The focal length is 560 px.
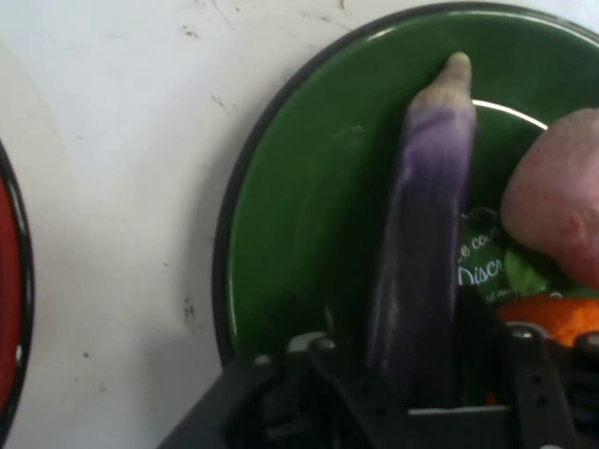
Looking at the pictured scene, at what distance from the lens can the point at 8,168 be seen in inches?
7.24

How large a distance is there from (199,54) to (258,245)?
8.7cm

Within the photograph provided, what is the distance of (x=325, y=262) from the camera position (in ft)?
0.751

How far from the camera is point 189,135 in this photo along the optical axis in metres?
0.231

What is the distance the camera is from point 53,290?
0.211 metres

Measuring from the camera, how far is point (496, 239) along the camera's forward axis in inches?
9.55

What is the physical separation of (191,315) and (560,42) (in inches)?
7.43

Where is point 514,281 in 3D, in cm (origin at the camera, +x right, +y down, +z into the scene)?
(9.0, 2.4, 23.9)

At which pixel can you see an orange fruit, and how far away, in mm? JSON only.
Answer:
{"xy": [553, 317], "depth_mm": 203}

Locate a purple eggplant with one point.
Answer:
(427, 234)

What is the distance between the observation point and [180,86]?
0.233m

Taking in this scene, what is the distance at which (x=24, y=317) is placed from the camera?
0.174m

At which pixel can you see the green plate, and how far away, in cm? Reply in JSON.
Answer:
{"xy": [309, 187], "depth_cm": 23.1}

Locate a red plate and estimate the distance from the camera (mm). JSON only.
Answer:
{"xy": [9, 309], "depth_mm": 173}

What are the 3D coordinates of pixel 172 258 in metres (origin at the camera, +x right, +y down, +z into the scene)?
(-0.050, 0.014, 0.221)

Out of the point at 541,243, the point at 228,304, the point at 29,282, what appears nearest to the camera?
the point at 29,282

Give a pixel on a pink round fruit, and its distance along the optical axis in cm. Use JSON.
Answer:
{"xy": [557, 210], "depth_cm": 20.8}

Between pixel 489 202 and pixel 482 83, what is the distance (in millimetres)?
52

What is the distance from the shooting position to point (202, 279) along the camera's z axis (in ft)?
0.728

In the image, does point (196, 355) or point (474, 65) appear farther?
point (474, 65)

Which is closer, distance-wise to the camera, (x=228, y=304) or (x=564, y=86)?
(x=228, y=304)

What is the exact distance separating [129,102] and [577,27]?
0.188 meters
